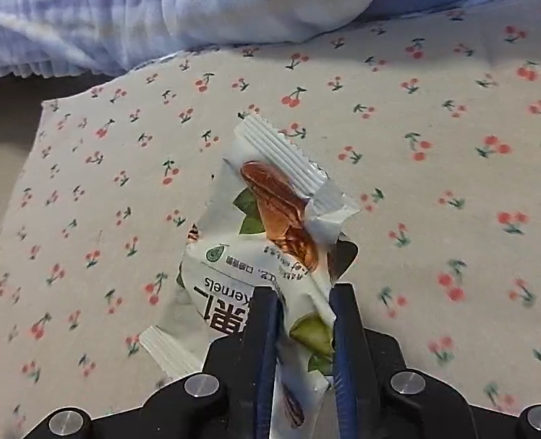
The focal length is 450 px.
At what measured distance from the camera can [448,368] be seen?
6.63 inches

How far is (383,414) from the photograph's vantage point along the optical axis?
7.1 cm

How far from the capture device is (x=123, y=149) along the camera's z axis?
0.304 m

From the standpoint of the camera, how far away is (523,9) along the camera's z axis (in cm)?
23.6

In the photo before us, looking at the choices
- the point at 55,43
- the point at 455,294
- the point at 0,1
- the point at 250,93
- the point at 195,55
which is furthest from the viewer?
the point at 0,1

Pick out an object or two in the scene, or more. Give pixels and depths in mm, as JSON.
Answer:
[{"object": "snack wrapper", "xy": [272, 228], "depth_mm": 124}]

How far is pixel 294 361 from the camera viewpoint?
11.4cm

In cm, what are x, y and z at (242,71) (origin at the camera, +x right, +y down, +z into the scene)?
(-2.1, -10.5, 30.7)

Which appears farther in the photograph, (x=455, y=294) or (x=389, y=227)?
(x=389, y=227)

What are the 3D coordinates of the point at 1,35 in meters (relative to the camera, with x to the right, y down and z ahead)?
(-0.438, -0.282, 0.577)

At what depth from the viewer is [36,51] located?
545 millimetres

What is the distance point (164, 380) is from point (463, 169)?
0.184 meters

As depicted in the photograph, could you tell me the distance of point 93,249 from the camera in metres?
0.264

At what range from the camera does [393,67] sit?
0.864 ft

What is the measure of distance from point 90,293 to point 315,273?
18.1cm

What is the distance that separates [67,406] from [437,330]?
0.198 m

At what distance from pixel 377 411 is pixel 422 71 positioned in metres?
0.234

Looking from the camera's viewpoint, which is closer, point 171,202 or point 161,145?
point 171,202
